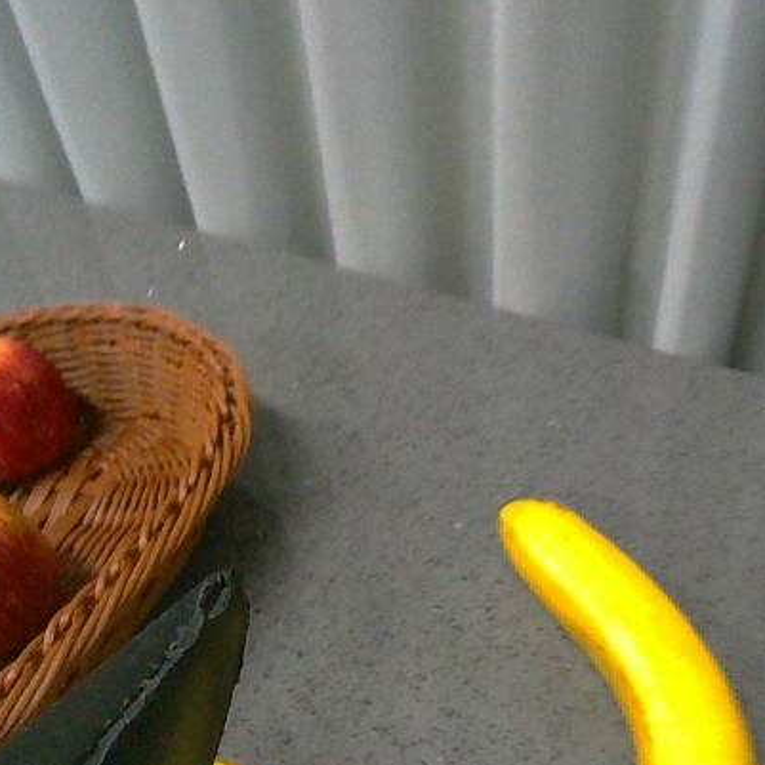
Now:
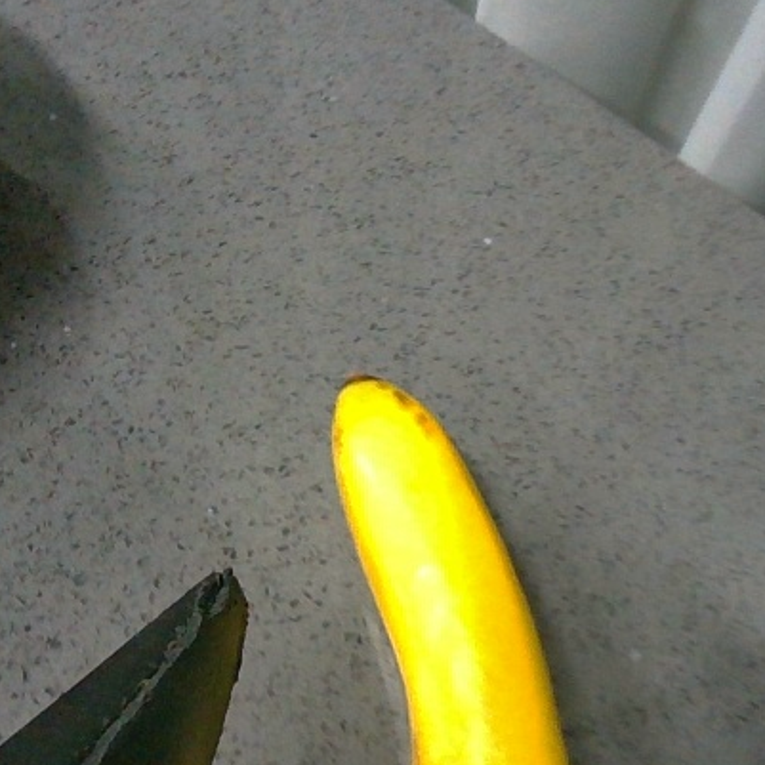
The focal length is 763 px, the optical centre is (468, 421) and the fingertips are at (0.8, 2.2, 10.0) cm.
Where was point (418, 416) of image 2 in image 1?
[555, 507]
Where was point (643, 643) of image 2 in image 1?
[743, 620]
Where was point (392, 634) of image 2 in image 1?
[580, 640]
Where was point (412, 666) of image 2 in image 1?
[600, 652]
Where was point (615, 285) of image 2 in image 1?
[642, 427]
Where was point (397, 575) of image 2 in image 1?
[575, 589]
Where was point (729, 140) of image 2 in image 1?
[682, 326]
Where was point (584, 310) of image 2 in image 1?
[628, 445]
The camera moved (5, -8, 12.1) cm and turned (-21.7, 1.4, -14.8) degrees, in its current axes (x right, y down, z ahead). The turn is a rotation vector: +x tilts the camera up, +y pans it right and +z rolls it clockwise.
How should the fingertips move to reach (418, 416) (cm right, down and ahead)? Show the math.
Same point in image 1: (555, 507)
Lens distortion: small
Corrected for the turn = (555, 507) rotated by (21.7, -1.4, 14.8) degrees = (551, 234)
Shift in y = 234 - 416 = -182 px
Pixels from centre = 234 - 421 = -187 px
Depth = (focal length * move down - pixels from centre * move ahead) / shift = (763 * (-8) - (-187) * 12.1) / (-182) = (-6104 - (-2262.7)) / (-182) = -3841.3 / (-182) = 21.1 cm
Right of the camera = (x - centre x) * depth / focal length = (418 - 468) * 21.1 / 763 = -1.4 cm
Down from the camera = (y - centre y) * depth / focal length = (416 - 421) * 21.1 / 763 = -0.1 cm
From the fingertips = (right, down, depth) - fingertips = (-1.4, -0.1, 21.1) - (0.8, 2.2, 10.0) = (-2.2, -2.3, 11.1) cm
Between the fingers? no
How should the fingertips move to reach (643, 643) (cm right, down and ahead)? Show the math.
Same point in image 1: (743, 620)
Lens distortion: small
Corrected for the turn = (743, 620) rotated by (21.7, -1.4, 14.8) degrees = (691, 387)
Shift in y = 387 - 643 = -256 px
Pixels from centre = 387 - 421 = -34 px
Depth = (focal length * move down - pixels from centre * move ahead) / shift = (763 * (-8) - (-34) * 12.1) / (-256) = (-6104 - (-411.4)) / (-256) = -5692.6 / (-256) = 22.2 cm
Right of the camera = (x - centre x) * depth / focal length = (643 - 468) * 22.2 / 763 = 5.1 cm
Down from the camera = (y - centre y) * depth / focal length = (643 - 421) * 22.2 / 763 = 6.5 cm
From the fingertips = (right, down, depth) - fingertips = (5.1, 6.5, 22.2) - (0.8, 2.2, 10.0) = (4.3, 4.3, 12.2) cm
Between the fingers? no
